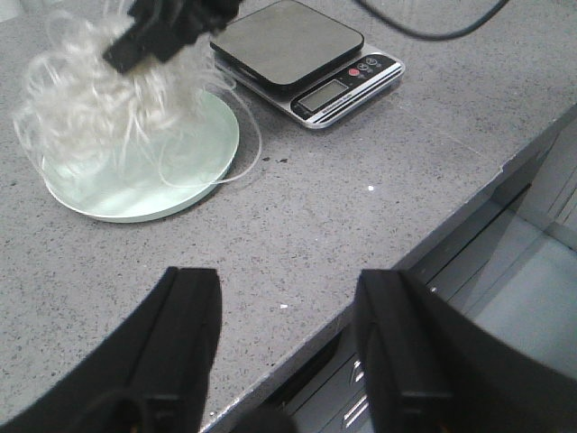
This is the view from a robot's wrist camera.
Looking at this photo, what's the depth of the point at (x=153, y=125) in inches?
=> 14.5 inches
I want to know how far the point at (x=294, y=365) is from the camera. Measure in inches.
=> 12.4 inches
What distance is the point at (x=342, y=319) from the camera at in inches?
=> 13.1 inches
